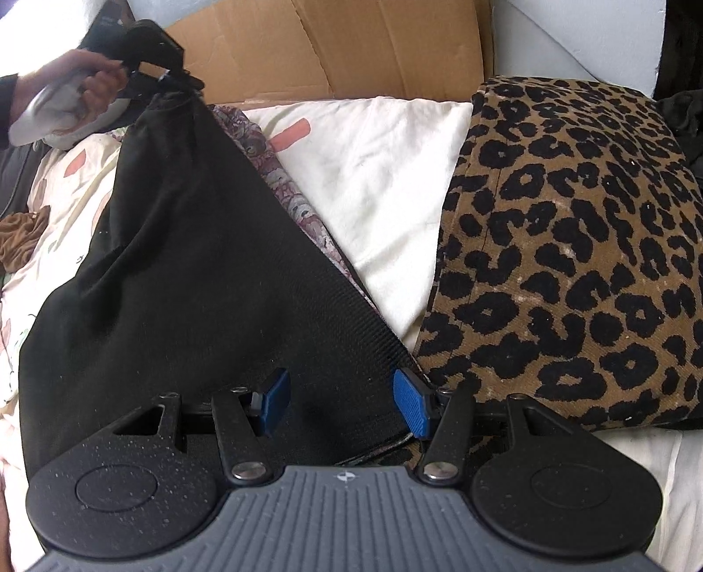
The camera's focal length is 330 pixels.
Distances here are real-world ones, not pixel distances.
**Question:** How far off is the spot at (128, 62) from the spot at (292, 201)?
**Answer:** 30.0 centimeters

**Question:** Give the depth of the spot at (404, 141) relative to the camera.
**Answer:** 28.5 centimeters

**Question:** Let me know whether the spot at (391, 273) is farther from the camera than 12 centimeters.
**Answer:** Yes

**Question:** Estimate, in the real 3D scene, the distance from the spot at (422, 196) to the spot at (404, 141).
**Answer:** 8.8 centimeters

**Question:** Quick sanity check: the spot at (441, 78) more than 60 centimeters out from the camera?
**Answer:** No

**Question:** Let me know the depth of the spot at (128, 62).
**Answer:** 24.7 centimeters

